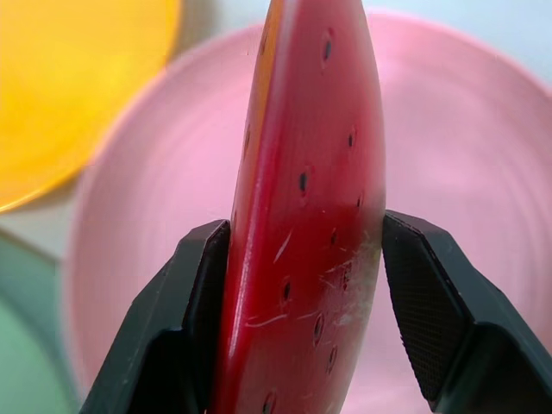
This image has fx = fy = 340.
Query: How much distance separates the camera from the pink plate @ (x=456, y=130)? [m]
Result: 0.155 meters
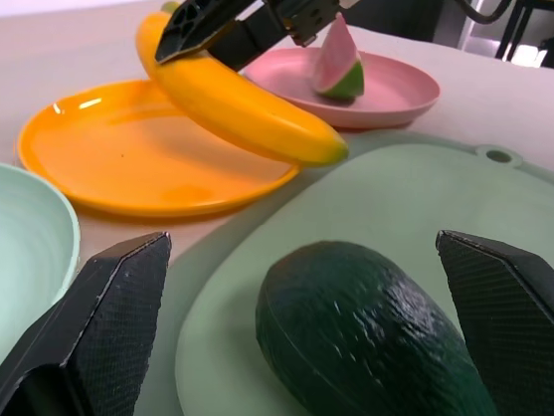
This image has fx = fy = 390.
Query: How much distance separates the camera from the spot at pixel (x=286, y=308)? [m]
Result: 0.118 meters
